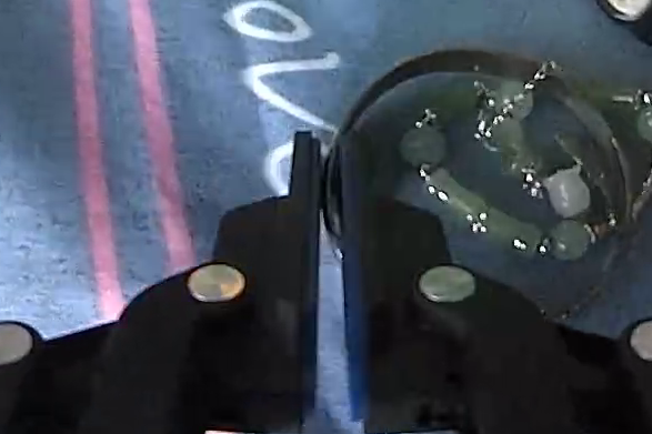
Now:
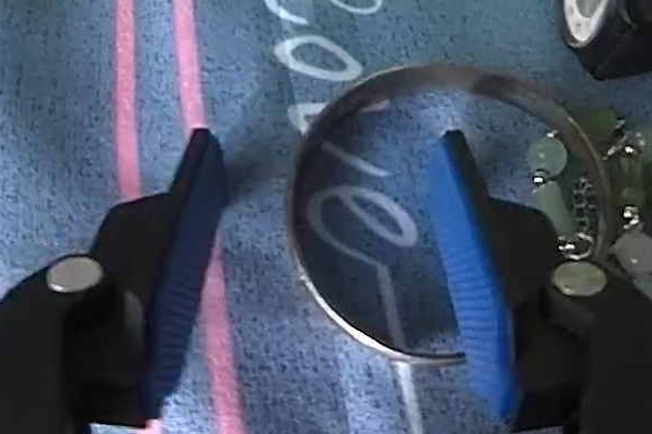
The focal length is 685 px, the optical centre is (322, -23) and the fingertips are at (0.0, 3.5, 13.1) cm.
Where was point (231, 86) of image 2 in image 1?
[185, 52]
